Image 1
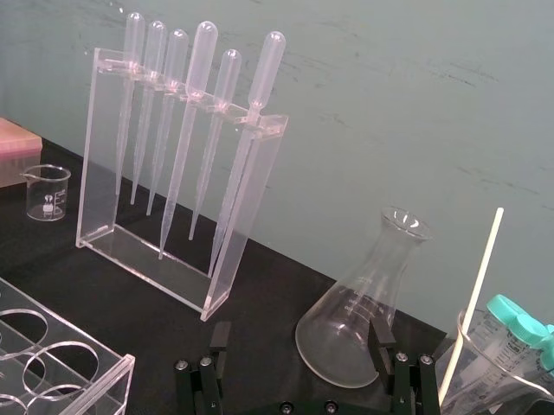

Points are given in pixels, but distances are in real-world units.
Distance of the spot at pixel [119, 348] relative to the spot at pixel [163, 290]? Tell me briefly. About 7.2 cm, straight-line.
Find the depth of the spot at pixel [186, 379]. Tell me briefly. 14.0 cm, roughly.
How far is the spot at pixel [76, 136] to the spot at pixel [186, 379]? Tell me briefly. Approximately 88.7 cm.
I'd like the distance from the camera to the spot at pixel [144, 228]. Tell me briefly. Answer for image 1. 40.1 cm or so.
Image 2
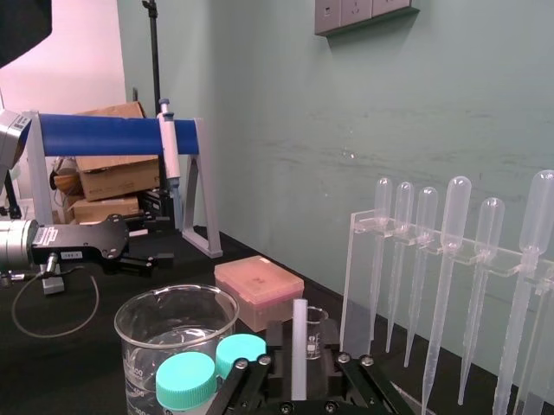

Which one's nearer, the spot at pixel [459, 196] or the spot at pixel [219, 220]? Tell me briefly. The spot at pixel [459, 196] sits closer.
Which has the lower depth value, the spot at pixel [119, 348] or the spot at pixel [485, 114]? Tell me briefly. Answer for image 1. Looks like the spot at pixel [119, 348].
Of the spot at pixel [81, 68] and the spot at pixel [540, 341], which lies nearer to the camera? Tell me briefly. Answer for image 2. I'd say the spot at pixel [540, 341].
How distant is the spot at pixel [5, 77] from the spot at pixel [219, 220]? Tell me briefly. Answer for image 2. I'd say 176.6 cm.
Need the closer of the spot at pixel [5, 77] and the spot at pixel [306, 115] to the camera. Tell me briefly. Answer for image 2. The spot at pixel [306, 115] is closer.
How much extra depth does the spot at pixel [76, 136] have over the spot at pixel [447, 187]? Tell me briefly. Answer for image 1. Around 26.8 cm deeper.
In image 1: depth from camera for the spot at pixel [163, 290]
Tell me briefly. The spot at pixel [163, 290] sits about 32.0 cm away.
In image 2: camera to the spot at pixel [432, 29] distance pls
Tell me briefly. 63.8 cm from the camera.
